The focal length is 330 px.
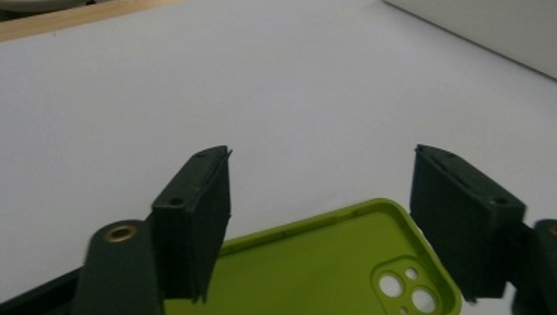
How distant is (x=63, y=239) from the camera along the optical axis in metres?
0.19

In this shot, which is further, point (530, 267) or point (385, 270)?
point (385, 270)

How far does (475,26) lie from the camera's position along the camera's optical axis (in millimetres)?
356

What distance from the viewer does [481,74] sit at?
329mm

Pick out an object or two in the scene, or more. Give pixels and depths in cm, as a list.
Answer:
- case (307,269): 18.4 cm

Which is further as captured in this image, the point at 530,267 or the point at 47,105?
the point at 47,105

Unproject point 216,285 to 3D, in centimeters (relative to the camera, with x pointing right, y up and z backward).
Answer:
(-3.3, -6.8, -17.6)

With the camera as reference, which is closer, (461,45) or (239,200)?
(239,200)

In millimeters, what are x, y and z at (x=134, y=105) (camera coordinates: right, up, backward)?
(-120, 43, -273)

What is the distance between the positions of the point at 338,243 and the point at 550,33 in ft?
1.01

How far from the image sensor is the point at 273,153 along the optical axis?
0.24m

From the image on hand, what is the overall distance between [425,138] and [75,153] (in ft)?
0.87

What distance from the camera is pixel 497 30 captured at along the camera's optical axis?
34.1cm

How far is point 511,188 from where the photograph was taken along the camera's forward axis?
0.752ft

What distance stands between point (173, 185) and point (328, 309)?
0.414 ft

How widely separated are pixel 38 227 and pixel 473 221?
22.4 centimetres

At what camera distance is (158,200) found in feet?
0.24

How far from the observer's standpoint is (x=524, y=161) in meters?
0.25
